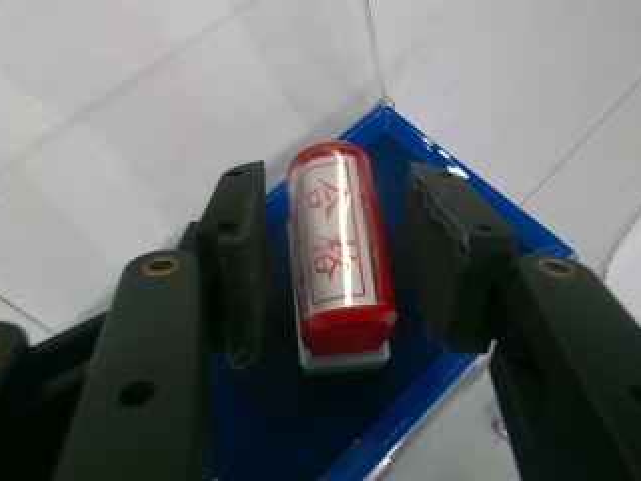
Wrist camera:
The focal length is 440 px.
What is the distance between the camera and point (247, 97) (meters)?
~0.188 m
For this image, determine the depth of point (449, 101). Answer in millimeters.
~184 mm
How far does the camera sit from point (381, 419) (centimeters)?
~12.1 cm
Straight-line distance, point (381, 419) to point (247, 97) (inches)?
~5.5 in
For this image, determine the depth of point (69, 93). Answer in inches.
~7.5 in
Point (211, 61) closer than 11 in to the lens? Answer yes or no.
Yes
